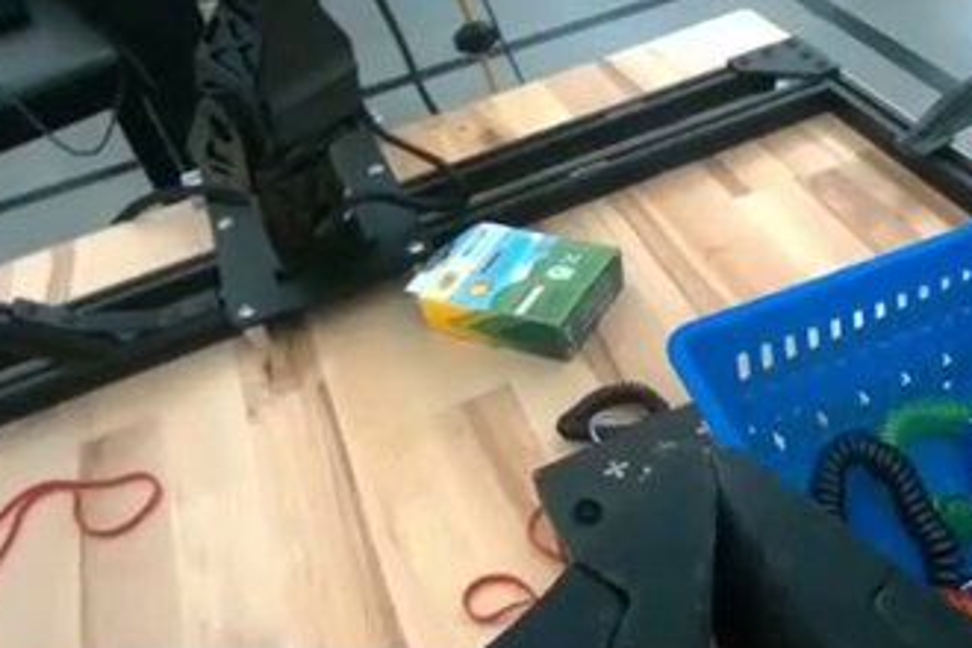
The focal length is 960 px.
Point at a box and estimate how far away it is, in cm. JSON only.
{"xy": [516, 287], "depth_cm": 54.1}
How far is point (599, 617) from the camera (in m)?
0.066
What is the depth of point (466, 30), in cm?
126.9
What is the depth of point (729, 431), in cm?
22.3
